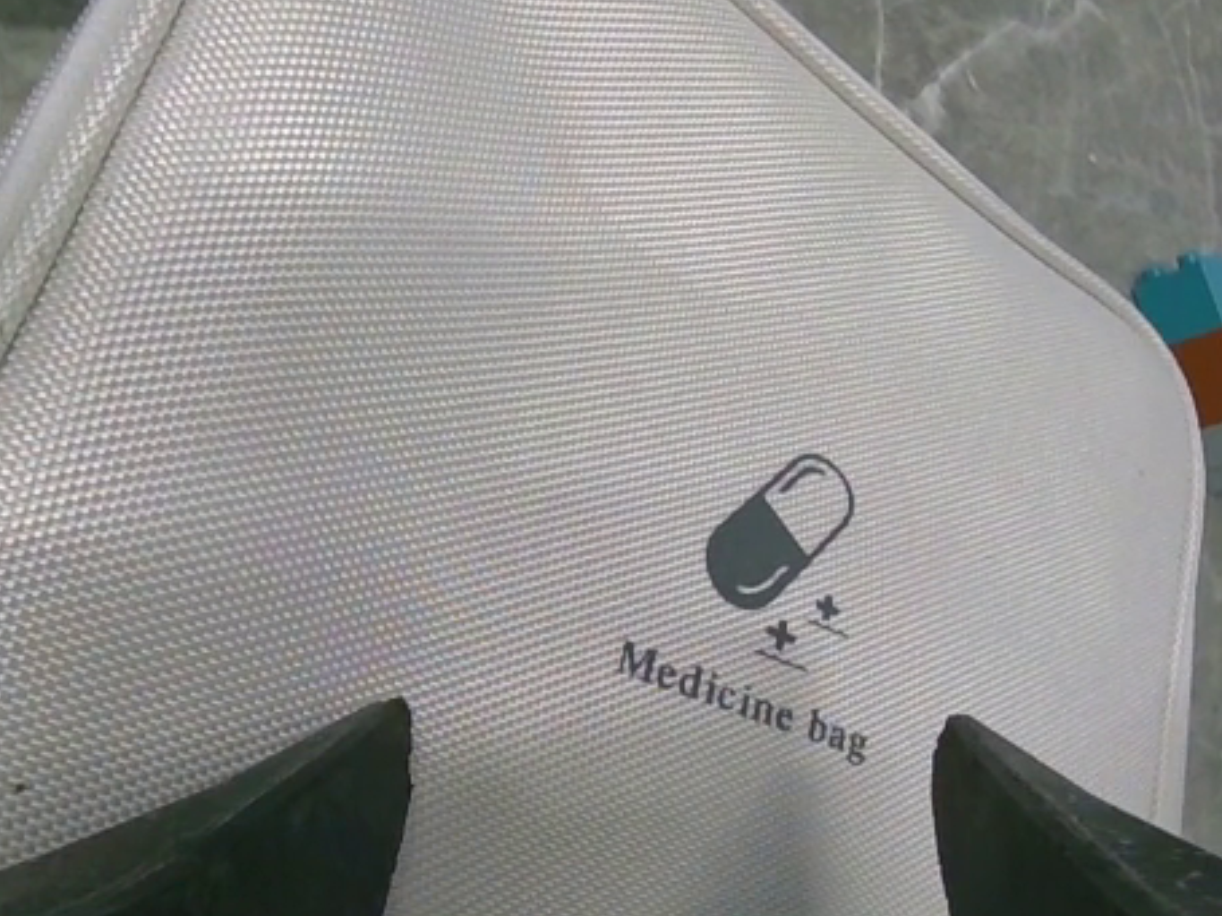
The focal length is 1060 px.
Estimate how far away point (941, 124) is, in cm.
38.5
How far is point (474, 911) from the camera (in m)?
0.147
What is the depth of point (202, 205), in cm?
13.9
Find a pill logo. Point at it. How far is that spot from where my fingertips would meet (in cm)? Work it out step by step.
Where the fingertips would meet: at (666, 734), depth ≈ 14.9 cm
Pill logo: at (774, 535), depth ≈ 18.7 cm
Forward = object depth - fingertip depth = 18.7 - 14.9 = 3.8 cm
Right of the fingertips ≈ 1.8 cm
Down from the fingertips ≈ -3.1 cm
Total distance = √(forward² + right² + down²) = √(3.8² + 1.8² + (-3.1)²) = 5.2 cm
